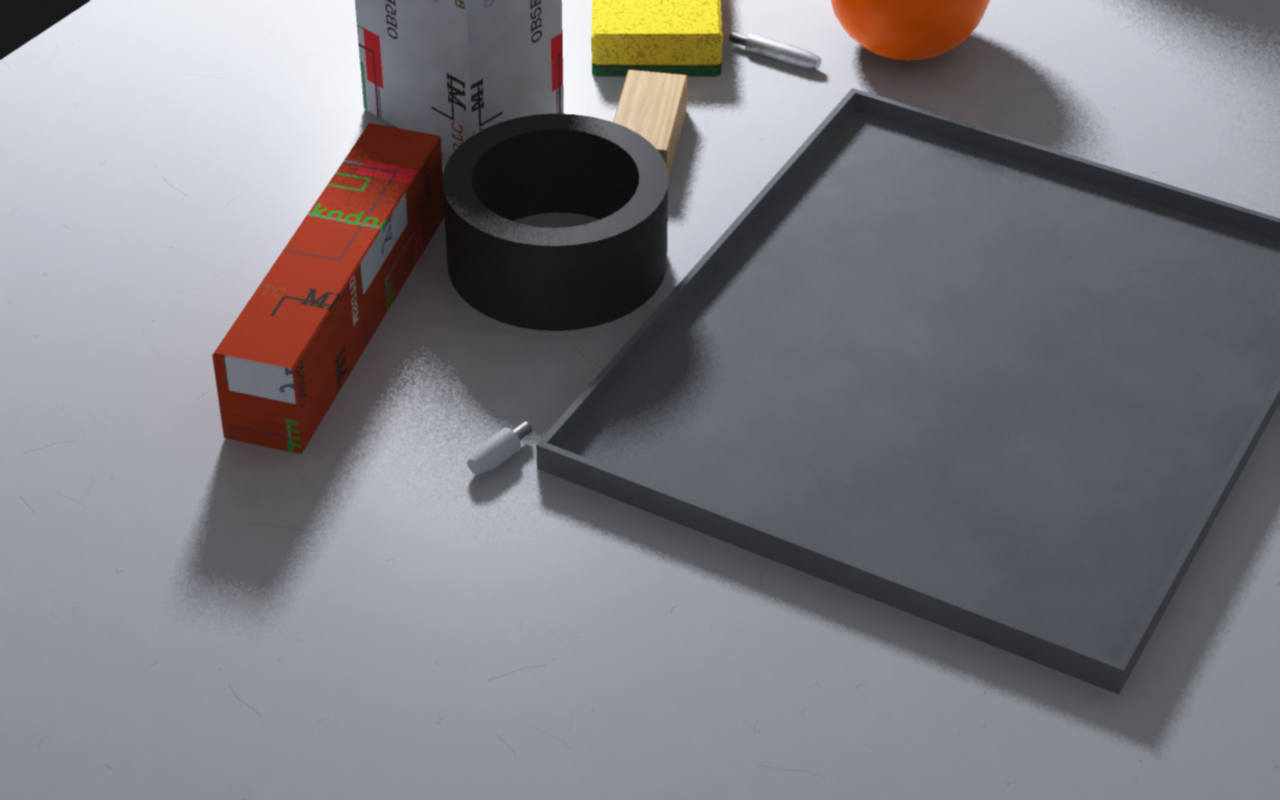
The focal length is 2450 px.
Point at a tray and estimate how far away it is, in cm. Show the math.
Location: (954, 383)
Edges: (698, 262), (1240, 472)
Apparent size = sqrt((1240 - 698)^2 + (472 - 262)^2) = 581 px
Physical size ≈ 26.3 cm
Distance from the camera = focal length * physical size / apparent size = 2450 * 26.3 / 581 = 110.9 cm
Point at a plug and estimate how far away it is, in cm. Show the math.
Location: (777, 50)
Edges: (730, 36), (820, 64)
Apparent size = sqrt((820 - 730)^2 + (64 - 36)^2) = 94 px
Physical size ≈ 5.1 cm
Distance from the camera = focal length * physical size / apparent size = 2450 * 5.1 / 94 = 132.9 cm
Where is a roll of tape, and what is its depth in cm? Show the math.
Location: (563, 259)
Edges: (445, 222), (667, 222)
Apparent size = 667 - 445 = 222 px
Physical size ≈ 9.9 cm
Distance from the camera = focal length * physical size / apparent size = 2450 * 9.9 / 222 = 109.3 cm
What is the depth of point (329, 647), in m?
0.954
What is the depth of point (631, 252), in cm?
108.9
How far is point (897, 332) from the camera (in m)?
1.097
